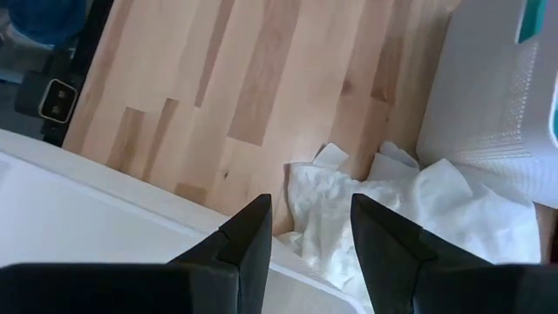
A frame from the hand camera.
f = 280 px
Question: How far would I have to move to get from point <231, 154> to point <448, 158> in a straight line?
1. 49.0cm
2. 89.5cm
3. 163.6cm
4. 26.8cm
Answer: 4

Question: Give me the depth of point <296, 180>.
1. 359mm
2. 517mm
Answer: 1

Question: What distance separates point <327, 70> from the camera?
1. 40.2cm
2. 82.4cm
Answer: 1

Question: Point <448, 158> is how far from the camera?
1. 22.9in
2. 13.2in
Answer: 2

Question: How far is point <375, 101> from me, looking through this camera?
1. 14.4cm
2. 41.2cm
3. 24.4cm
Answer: 2

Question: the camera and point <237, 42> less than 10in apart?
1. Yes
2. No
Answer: 2

